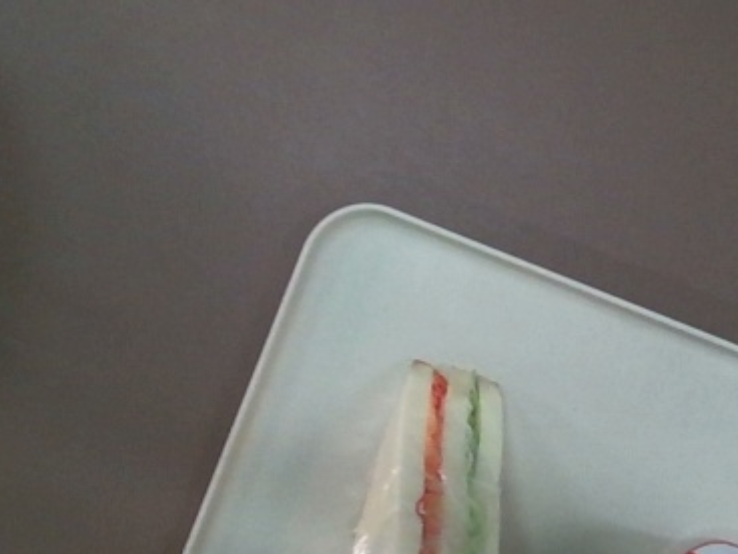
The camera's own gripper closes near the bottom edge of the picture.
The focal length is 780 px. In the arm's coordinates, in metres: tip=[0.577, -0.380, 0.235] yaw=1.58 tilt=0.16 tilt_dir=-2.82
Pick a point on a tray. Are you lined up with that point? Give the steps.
Tray: pixel (660, 430)
Spot straight below the gripper: (400, 402)
Gap right in the picture ≈ 0.129 m
Gap up in the picture ≈ -0.018 m
Picture right, in the arm's axes = (cos(yaw), sin(yaw)) = (cos(1.58), sin(1.58)) = (-0.009, 1.000)
Picture up, in the arm's axes = (-sin(yaw), cos(yaw)) = (-1.000, -0.009)
Move = gap right × picture right + gap up × picture up = 0.129 × (-0.009, 1.000) + (-0.018) × (-1.000, -0.009) = (0.017, 0.129) m
Goal = tip + move = (0.577, -0.380) + (0.017, 0.129) = (0.594, -0.251) m
Length of the move = √(0.017² + 0.129²) = 0.130 m
Lined up (within 0.02 m)? 0.130 ≥ 0.02, so no
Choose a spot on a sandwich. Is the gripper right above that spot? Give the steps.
Sandwich: pixel (432, 538)
Spot straight below the gripper: (400, 402)
Gap right in the picture ≈ 0.016 m
Gap up in the picture ≈ -0.050 m
Picture right, in the arm's axes = (cos(yaw), sin(yaw)) = (cos(1.58), sin(1.58)) = (-0.009, 1.000)
Picture up, in the arm's axes = (-sin(yaw), cos(yaw)) = (-1.000, -0.009)
Move = gap right × picture right + gap up × picture up = 0.016 × (-0.009, 1.000) + (-0.050) × (-1.000, -0.009) = (0.050, 0.016) m
Goal = tip + move = (0.577, -0.380) + (0.050, 0.016) = (0.627, -0.364) m
Length of the move = √(0.050² + 0.016²) = 0.052 m
Lined up (within 0.02 m)? 0.052 ≥ 0.02, so no
